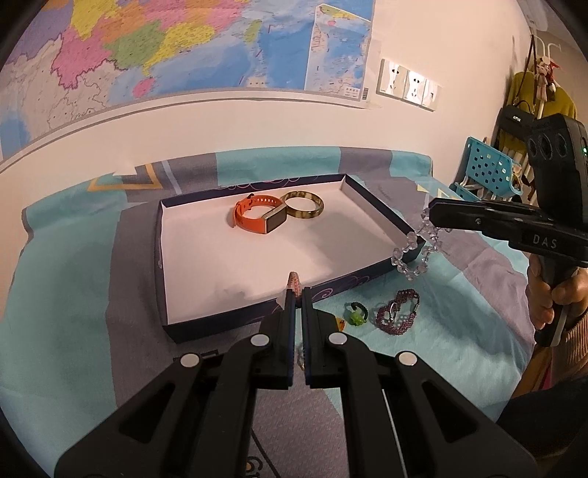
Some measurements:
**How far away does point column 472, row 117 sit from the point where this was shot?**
58.8 cm

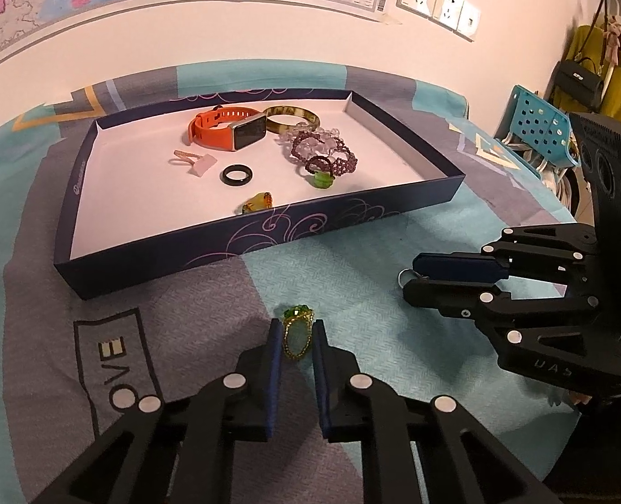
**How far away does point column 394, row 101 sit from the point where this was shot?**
44.4 cm

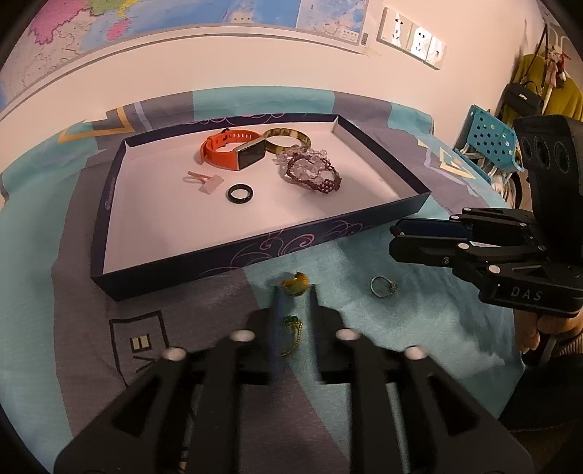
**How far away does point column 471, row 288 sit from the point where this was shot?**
16.8 cm

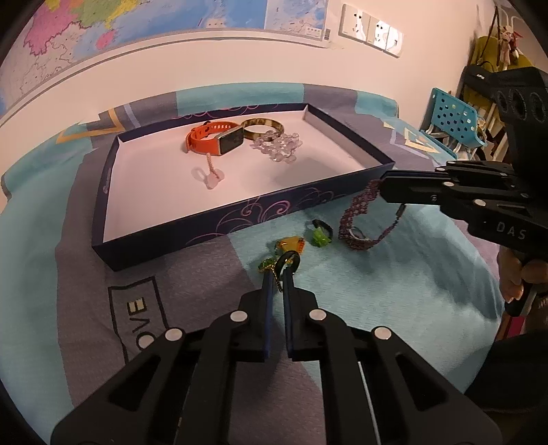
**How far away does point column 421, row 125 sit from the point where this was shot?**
70.2 cm

